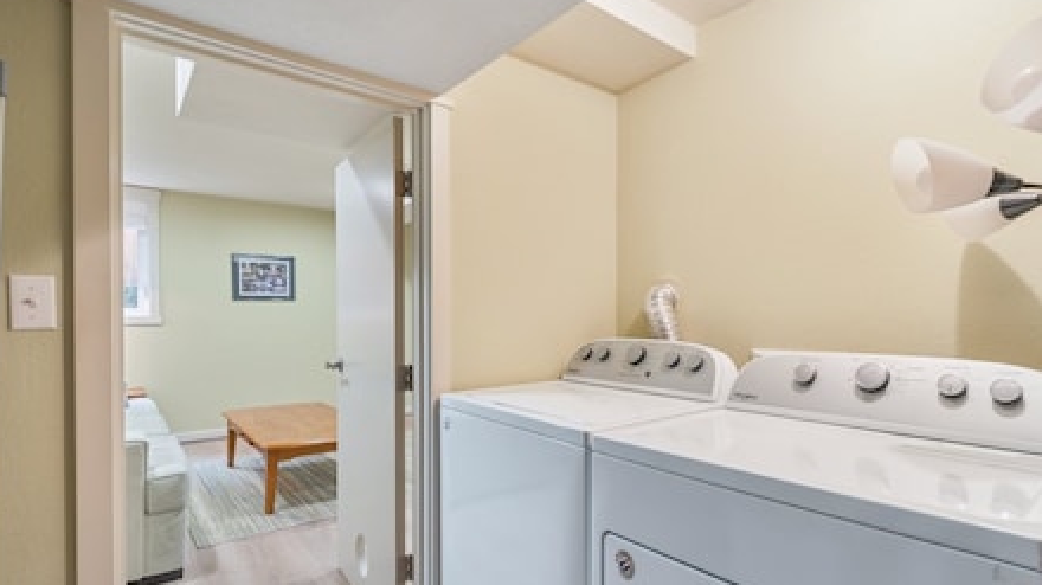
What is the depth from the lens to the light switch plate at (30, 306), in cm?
114.2
